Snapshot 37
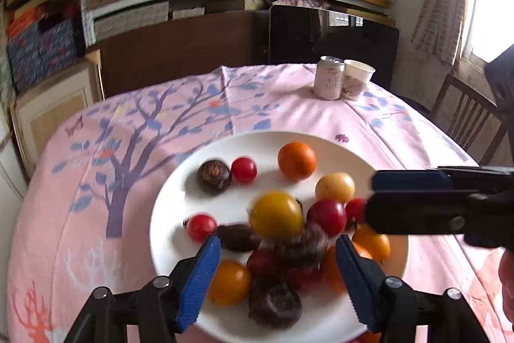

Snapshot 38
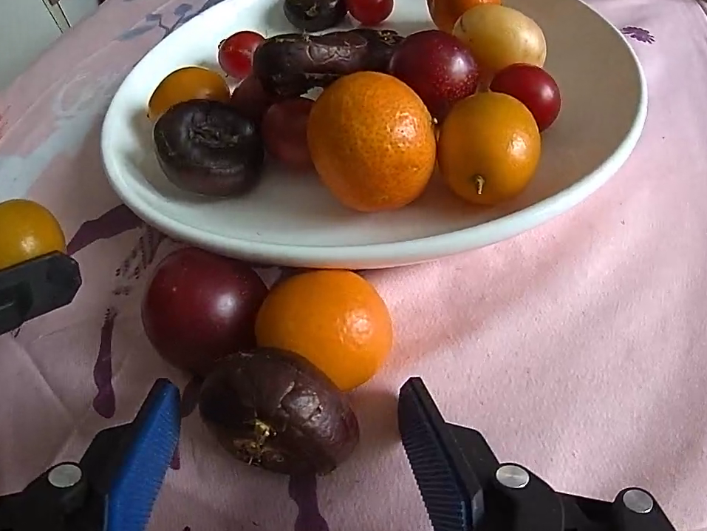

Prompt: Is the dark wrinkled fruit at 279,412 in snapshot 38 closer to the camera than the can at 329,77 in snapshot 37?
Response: yes

